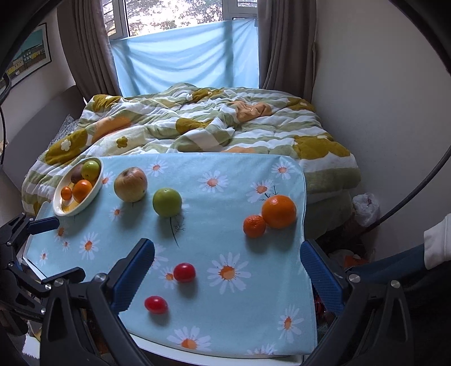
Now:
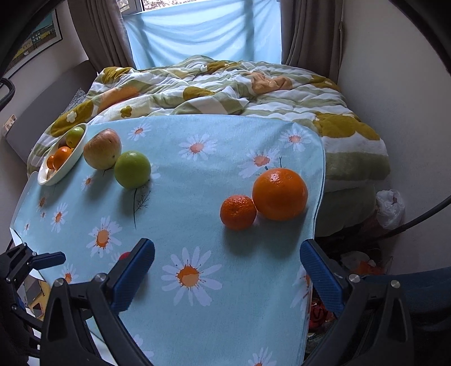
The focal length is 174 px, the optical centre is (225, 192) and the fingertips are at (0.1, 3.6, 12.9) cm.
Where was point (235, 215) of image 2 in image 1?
[254, 227]
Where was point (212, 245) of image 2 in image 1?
[239, 249]
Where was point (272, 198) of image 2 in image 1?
[275, 215]
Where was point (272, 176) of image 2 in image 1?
[273, 201]
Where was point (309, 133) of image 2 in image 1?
[293, 164]
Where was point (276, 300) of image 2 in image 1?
[288, 277]
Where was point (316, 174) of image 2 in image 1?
[301, 195]
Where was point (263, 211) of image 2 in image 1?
[270, 224]
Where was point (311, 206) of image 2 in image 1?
[299, 216]
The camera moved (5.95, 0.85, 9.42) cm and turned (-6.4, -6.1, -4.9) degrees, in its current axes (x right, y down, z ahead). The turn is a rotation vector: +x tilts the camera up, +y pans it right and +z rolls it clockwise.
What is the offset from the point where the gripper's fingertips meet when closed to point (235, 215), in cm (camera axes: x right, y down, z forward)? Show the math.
In image 1: (254, 227)
Lens distortion: small
Corrected for the turn = (254, 227) rotated by (6.4, 6.1, 4.9) degrees = (270, 211)
Disparity in x = 270 - 235 = 35 px
Pixels from centre = 270 - 225 = 45 px
Depth = (focal length · move right - pixels from centre · move ahead) / disparity = (174 · 5.95 - 45 · 9.42) / 35 = (1035.3 - 423.9) / 35 = 611.4 / 35 = 17.5 cm
Right of the camera = (x - centre x) · depth / focal length = (235 - 225) · 17.5 / 174 = 1.0 cm
Down from the camera = (y - centre y) · depth / focal length = (215 - 192) · 17.5 / 174 = 2.3 cm
Offset = (right, down, depth) - fingertips = (1.0, 2.3, 17.5) - (0.1, 3.6, 12.9) = (0.9, -1.3, 4.6) cm
Between the fingers? no
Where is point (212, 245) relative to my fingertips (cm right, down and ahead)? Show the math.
In image 1: (239, 249)
Lens distortion: small
Corrected for the turn = (239, 249) rotated by (6.4, 6.1, 4.9) degrees = (253, 230)
Disparity in x = 253 - 212 = 41 px
Pixels from centre = 253 - 225 = 28 px
Depth = (focal length · move right - pixels from centre · move ahead) / disparity = (174 · 5.95 - 28 · 9.42) / 41 = (1035.3 - 263.76) / 41 = 771.54 / 41 = 18.8 cm
Right of the camera ≈ -1.5 cm
Down from the camera ≈ 6.0 cm
Offset = (right, down, depth) - fingertips = (-1.5, 6.0, 18.8) - (0.1, 3.6, 12.9) = (-1.6, 2.4, 5.9) cm
Between the fingers? no
